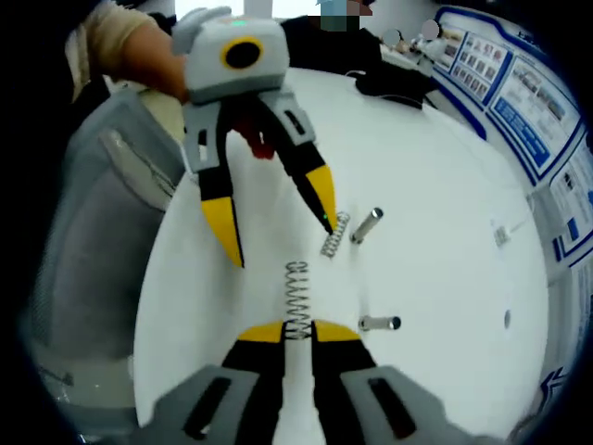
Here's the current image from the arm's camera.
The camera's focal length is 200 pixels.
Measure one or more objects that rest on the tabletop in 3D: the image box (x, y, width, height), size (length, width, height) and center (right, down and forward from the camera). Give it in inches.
- silver metal pin: [350, 208, 34, 37]; [0.5, 0.5, 2.3]; [2.7, 0.2, 7.5] in
- silver metal pin: [359, 316, 42, 15]; [0.6, 0.5, 2.3]; [2.8, 3.5, 5.8] in

